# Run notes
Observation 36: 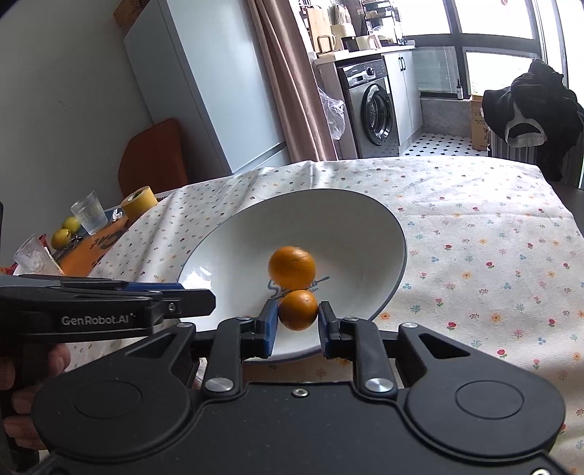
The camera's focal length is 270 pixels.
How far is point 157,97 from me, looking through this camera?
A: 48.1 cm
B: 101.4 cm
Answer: B
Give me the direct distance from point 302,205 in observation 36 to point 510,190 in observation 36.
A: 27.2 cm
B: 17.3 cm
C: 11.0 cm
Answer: A
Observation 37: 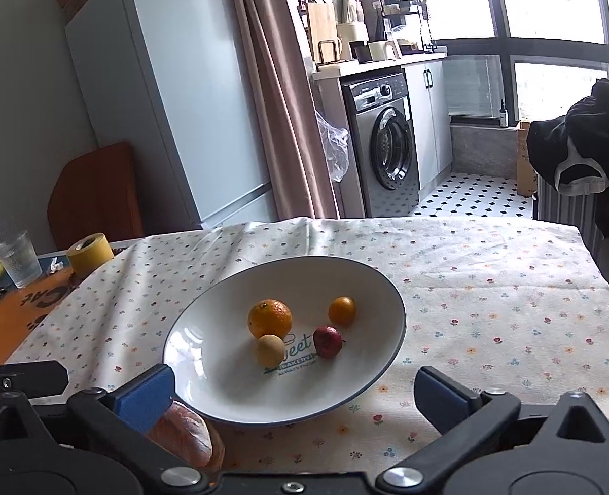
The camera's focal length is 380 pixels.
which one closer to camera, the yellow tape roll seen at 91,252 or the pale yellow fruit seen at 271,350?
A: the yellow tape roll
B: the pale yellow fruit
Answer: B
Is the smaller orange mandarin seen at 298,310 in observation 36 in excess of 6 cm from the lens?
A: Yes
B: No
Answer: A
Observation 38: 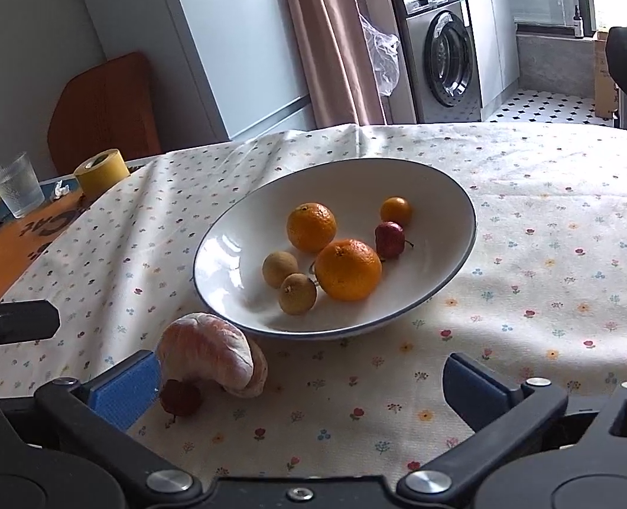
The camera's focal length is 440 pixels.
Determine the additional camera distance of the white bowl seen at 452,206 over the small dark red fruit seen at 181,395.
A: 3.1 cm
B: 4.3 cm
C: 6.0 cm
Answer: C
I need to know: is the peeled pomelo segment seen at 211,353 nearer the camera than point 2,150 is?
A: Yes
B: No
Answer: A
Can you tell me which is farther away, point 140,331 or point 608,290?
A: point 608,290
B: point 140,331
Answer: B
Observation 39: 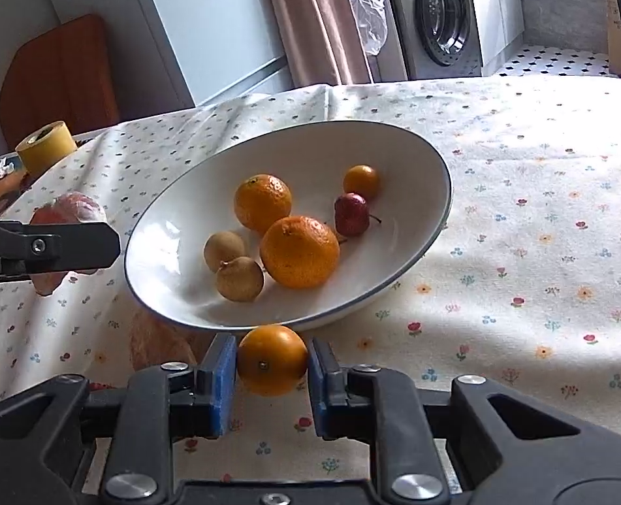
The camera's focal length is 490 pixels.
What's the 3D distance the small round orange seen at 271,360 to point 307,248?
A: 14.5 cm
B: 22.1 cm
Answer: A
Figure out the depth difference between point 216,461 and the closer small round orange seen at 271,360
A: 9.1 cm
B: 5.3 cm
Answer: A
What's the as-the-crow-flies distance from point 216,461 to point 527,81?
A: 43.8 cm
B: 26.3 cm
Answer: A
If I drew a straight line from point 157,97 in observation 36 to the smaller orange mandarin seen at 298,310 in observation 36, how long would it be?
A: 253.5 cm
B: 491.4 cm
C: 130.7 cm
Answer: C
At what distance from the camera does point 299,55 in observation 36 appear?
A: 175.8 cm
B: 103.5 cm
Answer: B
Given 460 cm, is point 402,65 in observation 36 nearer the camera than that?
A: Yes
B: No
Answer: A
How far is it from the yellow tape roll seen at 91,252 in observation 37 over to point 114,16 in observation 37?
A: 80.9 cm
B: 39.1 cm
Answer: A
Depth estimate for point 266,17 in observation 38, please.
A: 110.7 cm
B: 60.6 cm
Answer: A
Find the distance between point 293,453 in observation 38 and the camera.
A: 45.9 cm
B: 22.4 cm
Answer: B
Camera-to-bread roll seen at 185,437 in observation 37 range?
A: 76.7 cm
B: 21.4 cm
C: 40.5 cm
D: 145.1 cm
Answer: B
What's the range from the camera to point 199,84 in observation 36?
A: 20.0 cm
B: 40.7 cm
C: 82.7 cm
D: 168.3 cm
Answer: C
